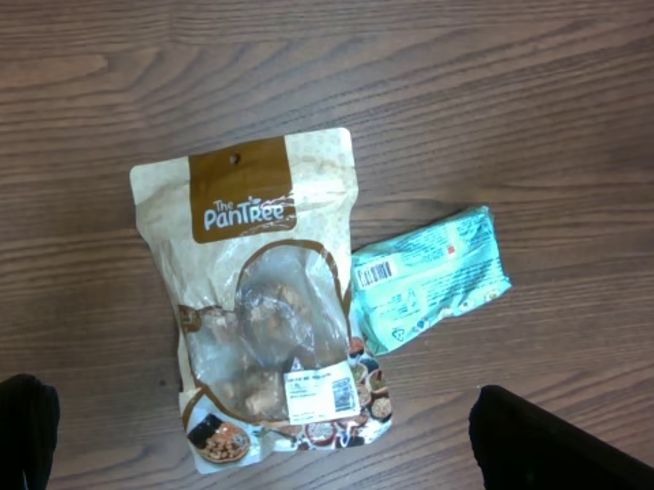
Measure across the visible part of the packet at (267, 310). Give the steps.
Physical size ≈ 21.4 cm
Opposite edges: (237, 146), (293, 449)
Size in pixels = √((293 − 237)² + (449 − 146)²) = 308 px
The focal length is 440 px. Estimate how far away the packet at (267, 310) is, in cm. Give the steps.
Distance from the camera = focal length × physical size ÷ size in pixels = 440 × 21.4 ÷ 308 = 30.6 cm
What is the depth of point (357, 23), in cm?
32.5
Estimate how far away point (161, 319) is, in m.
0.325
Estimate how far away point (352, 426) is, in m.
0.308
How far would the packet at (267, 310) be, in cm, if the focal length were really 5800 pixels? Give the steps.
Distance from the camera = focal length × physical size ÷ size in pixels = 5800 × 21.4 ÷ 308 = 403.0 cm
